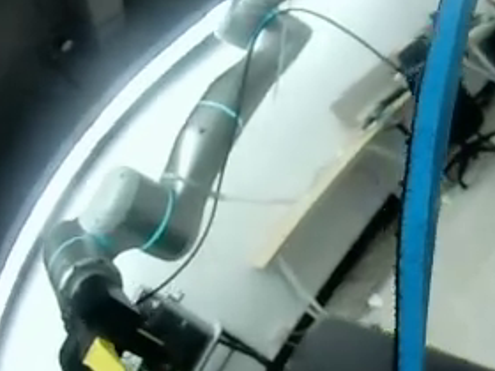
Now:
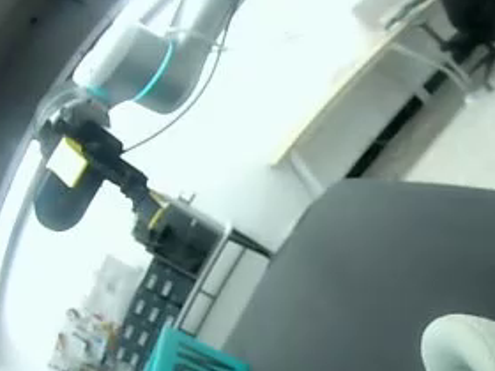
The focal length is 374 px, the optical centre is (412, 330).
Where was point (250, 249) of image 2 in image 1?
[238, 351]
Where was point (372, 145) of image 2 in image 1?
[353, 246]
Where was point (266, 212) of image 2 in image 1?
[253, 314]
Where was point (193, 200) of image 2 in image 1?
[182, 299]
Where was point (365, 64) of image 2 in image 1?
[345, 166]
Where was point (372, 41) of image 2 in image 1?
[351, 140]
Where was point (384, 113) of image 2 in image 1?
[364, 214]
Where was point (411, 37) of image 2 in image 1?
[387, 138]
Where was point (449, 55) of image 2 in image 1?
hidden
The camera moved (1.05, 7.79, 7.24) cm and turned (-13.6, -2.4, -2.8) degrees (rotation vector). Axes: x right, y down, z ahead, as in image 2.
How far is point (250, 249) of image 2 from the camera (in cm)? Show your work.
In image 1: (238, 351)
Lens distortion: too large to triangulate
Estimated depth ~ 267.4 cm
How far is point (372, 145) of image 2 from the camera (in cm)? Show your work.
In image 1: (353, 246)
Lens distortion: too large to triangulate
Estimated depth ~ 293.4 cm
